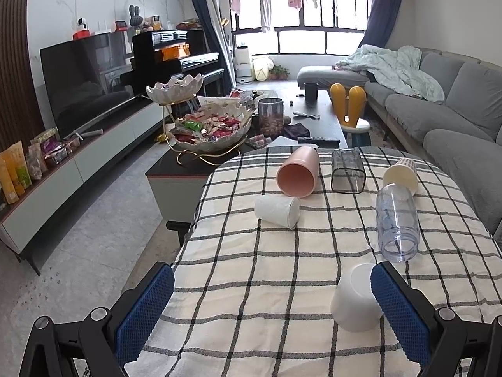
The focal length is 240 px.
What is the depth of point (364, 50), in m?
2.392
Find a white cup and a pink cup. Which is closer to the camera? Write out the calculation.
White cup: pixel (356, 310), depth ≈ 22.0 cm
Pink cup: pixel (297, 175), depth ≈ 44.5 cm
Comparison: 22.0 < 44.5
Answer: white cup
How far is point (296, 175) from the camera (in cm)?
44.5
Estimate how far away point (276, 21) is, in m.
3.564
